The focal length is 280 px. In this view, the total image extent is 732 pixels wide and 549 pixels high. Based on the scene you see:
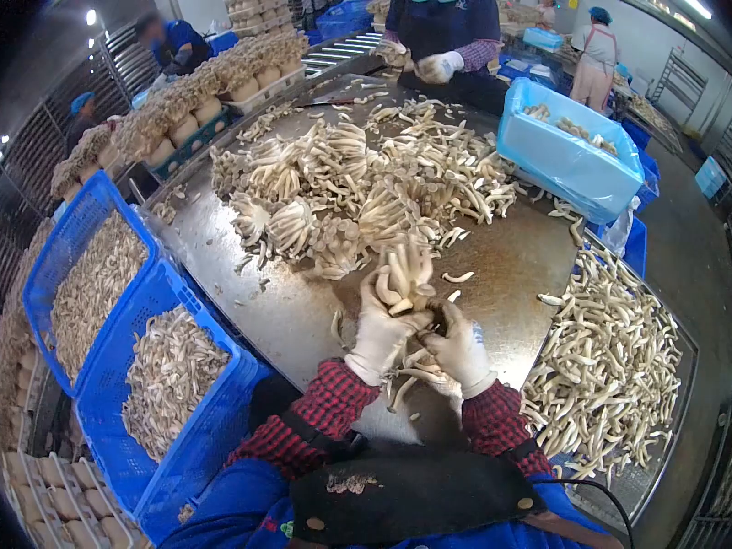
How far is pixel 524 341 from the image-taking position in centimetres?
53.8

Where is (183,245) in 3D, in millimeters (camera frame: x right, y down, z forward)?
(-594, -99, 775)

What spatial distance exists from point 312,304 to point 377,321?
0.314m

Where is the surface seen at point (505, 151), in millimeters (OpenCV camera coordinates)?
(367, -334, 634)

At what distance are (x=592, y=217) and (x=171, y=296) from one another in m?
1.235

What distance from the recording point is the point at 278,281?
0.671 m

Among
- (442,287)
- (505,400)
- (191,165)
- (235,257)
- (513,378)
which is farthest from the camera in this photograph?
(191,165)

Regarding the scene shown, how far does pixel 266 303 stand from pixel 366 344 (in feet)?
1.256

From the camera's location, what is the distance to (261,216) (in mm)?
688

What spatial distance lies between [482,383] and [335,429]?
19.6 cm

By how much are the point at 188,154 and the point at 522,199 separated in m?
1.281

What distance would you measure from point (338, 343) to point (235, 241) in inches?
17.09

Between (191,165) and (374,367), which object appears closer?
(374,367)

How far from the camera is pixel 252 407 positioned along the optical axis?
625 mm

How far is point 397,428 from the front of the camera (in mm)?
483

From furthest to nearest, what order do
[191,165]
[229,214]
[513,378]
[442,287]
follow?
[191,165], [229,214], [442,287], [513,378]

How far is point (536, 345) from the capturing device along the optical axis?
0.533 m

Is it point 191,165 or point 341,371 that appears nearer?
point 341,371

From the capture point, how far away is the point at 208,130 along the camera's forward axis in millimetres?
1007

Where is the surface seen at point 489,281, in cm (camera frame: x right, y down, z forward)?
(28.5, 1.5, 60.7)

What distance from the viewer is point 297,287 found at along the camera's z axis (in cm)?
65.7

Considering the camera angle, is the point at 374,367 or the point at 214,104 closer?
the point at 374,367

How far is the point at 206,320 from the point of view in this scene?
0.505 meters
